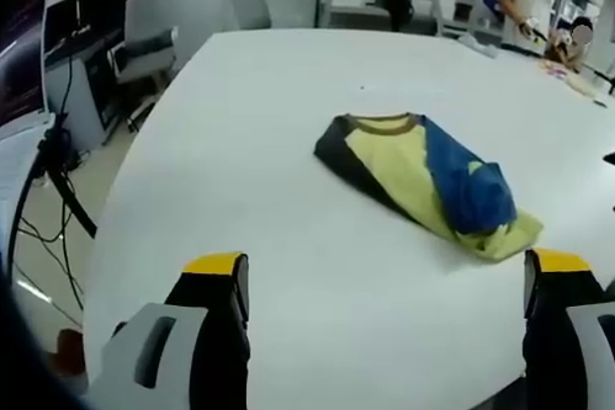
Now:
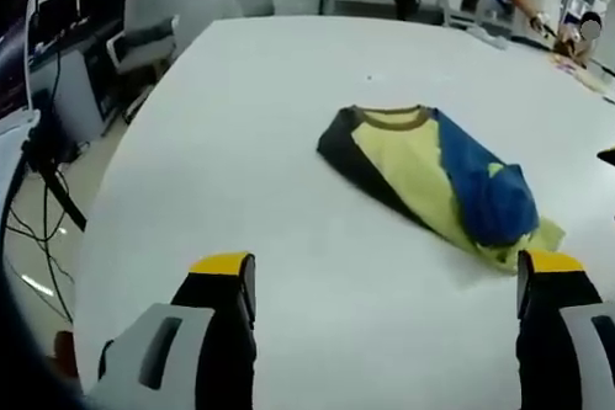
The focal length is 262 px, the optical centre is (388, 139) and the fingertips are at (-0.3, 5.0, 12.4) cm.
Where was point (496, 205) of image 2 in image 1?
[474, 198]
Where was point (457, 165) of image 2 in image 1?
[441, 165]
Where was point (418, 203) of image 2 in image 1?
[405, 199]
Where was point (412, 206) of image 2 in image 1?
[400, 202]
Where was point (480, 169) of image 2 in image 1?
[460, 167]
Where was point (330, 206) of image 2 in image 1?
[327, 203]
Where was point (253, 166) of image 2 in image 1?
[255, 169]
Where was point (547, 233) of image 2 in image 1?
[526, 226]
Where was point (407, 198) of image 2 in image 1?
[395, 195]
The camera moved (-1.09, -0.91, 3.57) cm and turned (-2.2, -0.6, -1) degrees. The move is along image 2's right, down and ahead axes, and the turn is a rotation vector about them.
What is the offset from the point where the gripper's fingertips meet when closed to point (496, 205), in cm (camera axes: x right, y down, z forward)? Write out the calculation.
In image 1: (474, 198)
Lens distortion: too large to triangulate
Depth by eye ≈ 24.6 cm
Right of the camera ≈ 11.0 cm
Down from the camera ≈ 6.7 cm
From the fingertips = (right, down, depth) − fingertips = (11.0, 6.7, 24.6) − (-0.3, 5.0, 12.4) = (11.3, 1.7, 12.2) cm
Between the fingers? no
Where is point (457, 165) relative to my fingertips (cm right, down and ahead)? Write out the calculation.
In image 1: (441, 165)
Lens distortion: too large to triangulate
Depth by eye ≈ 33.6 cm
Right of the camera ≈ 9.1 cm
Down from the camera ≈ 3.5 cm
From the fingertips = (right, down, depth) − fingertips = (9.1, 3.5, 33.6) − (-0.3, 5.0, 12.4) = (9.4, -1.5, 21.2) cm
Between the fingers? no
